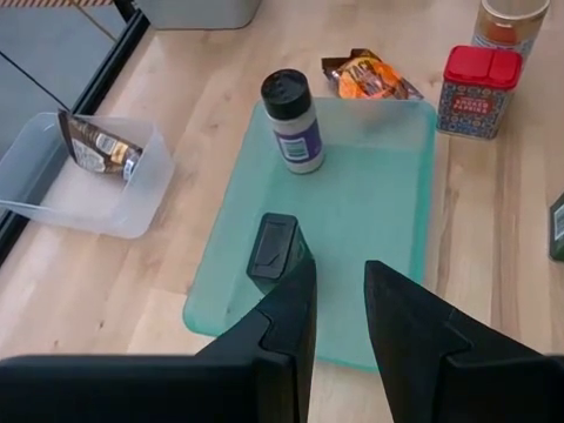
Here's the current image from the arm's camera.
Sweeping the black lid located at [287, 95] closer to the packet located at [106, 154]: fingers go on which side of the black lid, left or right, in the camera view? right
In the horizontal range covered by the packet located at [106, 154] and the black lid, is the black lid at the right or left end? right
